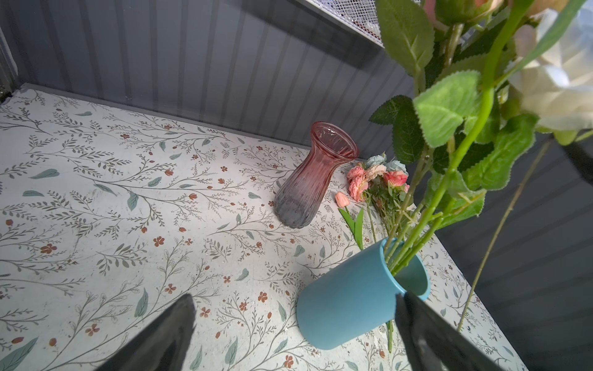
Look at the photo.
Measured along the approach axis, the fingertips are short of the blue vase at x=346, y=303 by 5 inches.
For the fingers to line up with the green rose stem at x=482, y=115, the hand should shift 5 inches to the right.
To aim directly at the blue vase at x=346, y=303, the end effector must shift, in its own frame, down.
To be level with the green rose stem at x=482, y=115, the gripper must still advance 3 inches.
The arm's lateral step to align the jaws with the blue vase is 3 inches to the right.
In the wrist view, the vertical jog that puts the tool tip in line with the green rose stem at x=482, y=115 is 3 inches up.
